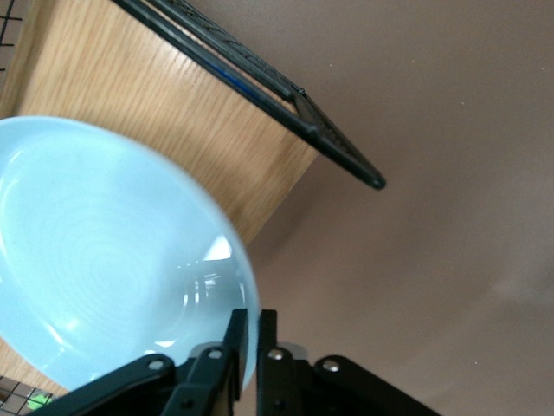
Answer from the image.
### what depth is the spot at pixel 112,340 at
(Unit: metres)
0.207

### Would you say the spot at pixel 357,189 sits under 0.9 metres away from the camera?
Yes.

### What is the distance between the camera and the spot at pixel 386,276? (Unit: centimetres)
41.8

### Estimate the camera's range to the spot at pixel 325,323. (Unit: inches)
17.7

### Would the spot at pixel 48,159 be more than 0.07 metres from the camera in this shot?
Yes.

